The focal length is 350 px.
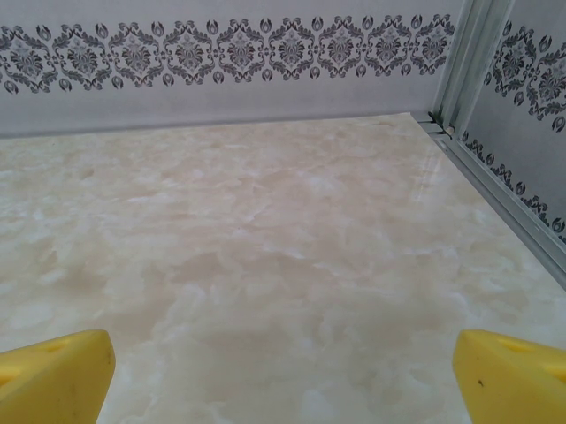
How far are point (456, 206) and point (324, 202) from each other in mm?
139

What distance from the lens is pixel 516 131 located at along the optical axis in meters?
0.412

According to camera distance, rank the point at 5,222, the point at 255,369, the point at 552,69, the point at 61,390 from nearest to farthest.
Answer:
the point at 61,390
the point at 255,369
the point at 5,222
the point at 552,69

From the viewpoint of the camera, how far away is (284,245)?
0.315 metres

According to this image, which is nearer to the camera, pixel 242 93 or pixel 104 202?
pixel 104 202

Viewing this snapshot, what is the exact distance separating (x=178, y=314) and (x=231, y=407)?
0.080m

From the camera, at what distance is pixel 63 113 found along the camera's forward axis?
467 millimetres

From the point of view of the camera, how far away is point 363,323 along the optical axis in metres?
0.256

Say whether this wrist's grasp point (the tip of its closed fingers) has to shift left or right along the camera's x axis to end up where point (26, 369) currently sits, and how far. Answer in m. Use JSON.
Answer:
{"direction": "left", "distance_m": 0.052}

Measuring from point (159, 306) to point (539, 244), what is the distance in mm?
365

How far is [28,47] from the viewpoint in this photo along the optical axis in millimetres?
414

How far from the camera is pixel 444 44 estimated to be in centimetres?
49.1

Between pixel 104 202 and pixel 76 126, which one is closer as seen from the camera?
pixel 104 202

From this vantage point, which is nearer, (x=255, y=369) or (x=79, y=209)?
(x=255, y=369)

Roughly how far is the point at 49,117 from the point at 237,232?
13.52 inches

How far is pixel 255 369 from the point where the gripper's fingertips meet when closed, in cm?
15.4

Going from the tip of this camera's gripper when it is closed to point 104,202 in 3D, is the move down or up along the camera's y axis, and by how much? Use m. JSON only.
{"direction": "up", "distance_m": 0.049}

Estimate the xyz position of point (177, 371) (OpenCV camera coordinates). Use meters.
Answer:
(-0.070, 0.103, 0.229)

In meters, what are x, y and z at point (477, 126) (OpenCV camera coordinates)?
(0.271, -0.124, 0.482)

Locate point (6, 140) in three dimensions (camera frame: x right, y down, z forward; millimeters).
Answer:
(-358, -97, 445)

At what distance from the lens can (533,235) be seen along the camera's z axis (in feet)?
1.174

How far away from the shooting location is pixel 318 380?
225mm

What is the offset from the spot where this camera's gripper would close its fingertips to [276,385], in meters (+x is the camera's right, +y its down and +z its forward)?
(-0.005, 0.074, 0.130)

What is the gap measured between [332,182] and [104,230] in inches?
9.29

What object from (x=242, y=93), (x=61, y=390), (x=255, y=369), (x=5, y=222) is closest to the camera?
(x=61, y=390)

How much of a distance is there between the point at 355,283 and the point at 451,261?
9.2 cm

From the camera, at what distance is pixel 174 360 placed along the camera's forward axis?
0.767ft
